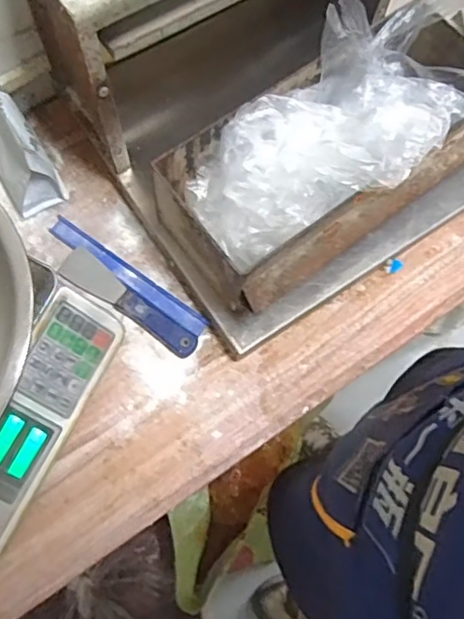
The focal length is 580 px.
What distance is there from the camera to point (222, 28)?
0.869 m

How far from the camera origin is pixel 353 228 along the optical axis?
27.82 inches

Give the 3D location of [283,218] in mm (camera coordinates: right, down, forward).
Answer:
(56, -101, 638)

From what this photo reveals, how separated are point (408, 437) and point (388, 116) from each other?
346mm

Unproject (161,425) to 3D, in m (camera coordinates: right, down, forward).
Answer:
(-0.089, 0.142, 0.747)

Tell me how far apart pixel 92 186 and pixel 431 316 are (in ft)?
1.680

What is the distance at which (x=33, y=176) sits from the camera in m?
0.752

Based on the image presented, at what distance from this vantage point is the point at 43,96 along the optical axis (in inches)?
34.78

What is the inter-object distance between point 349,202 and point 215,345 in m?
0.254

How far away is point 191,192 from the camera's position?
2.348 ft

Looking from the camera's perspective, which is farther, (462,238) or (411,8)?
(462,238)

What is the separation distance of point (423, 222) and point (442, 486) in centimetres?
51.1

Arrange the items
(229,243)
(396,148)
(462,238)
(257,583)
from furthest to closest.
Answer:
(257,583) → (462,238) → (229,243) → (396,148)

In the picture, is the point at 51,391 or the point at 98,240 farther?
the point at 98,240

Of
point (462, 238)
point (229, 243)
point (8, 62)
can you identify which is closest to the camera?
point (229, 243)

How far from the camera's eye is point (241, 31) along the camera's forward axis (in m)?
0.890

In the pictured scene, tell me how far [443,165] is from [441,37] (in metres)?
0.179

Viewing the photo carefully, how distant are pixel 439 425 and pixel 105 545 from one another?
0.439m

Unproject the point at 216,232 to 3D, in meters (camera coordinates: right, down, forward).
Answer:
(-0.020, -0.096, 0.713)

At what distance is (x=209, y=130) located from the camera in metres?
0.673

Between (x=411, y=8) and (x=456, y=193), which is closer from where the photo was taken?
(x=411, y=8)

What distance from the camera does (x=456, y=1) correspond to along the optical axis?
706mm

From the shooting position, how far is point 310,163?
0.646m
